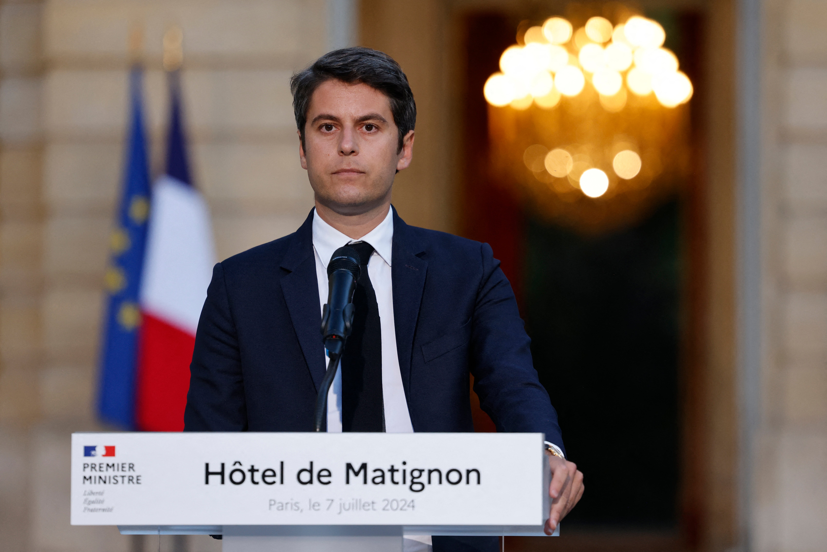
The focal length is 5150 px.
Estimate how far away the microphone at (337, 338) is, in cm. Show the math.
Edge pixels: (347, 245), (323, 430)
Real size parallel to the image plane ≈ 25.5 cm
Apparent size = √((347 − 323)² + (430 − 245)²) = 187 px
Depth = focal length × real size ÷ apparent size = 5150 × 25.5 ÷ 187 = 702.3 cm
